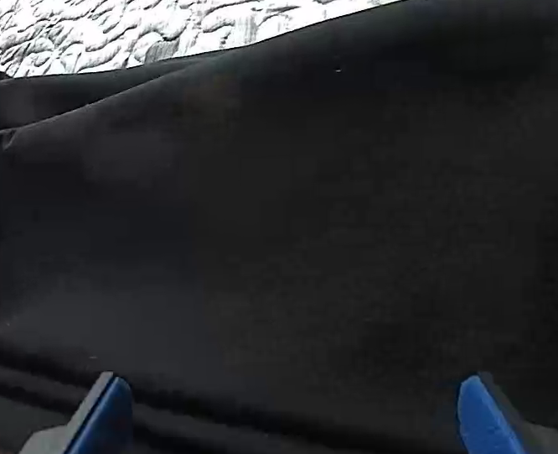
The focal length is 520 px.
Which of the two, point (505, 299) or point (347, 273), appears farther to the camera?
point (347, 273)

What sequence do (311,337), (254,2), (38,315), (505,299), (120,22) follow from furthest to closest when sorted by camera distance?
1. (120,22)
2. (254,2)
3. (38,315)
4. (311,337)
5. (505,299)

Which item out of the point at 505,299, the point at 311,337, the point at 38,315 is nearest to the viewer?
the point at 505,299

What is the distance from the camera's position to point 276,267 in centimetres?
15.9

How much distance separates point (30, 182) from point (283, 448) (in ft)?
0.533

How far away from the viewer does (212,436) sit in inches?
5.91

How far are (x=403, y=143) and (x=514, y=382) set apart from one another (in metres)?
0.075

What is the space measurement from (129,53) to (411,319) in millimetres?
223

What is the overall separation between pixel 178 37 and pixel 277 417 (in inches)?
7.93

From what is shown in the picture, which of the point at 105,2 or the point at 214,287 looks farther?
the point at 105,2

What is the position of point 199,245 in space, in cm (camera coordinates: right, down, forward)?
(-2.7, 0.6, 17.4)

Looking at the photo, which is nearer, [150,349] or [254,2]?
[150,349]

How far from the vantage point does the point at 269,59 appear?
6.65 inches

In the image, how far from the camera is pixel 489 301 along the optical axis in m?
0.127

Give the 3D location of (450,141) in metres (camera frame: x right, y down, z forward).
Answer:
(0.050, -0.025, 0.143)

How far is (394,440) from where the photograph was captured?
0.418ft

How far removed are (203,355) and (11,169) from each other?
140 millimetres

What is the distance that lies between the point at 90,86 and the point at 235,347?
158 mm

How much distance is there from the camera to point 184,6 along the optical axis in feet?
0.879

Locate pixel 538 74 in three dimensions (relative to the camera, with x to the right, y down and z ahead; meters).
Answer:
(0.076, -0.046, 0.134)

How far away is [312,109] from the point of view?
162 millimetres

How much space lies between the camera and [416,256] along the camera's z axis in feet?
0.457

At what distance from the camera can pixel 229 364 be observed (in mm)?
155
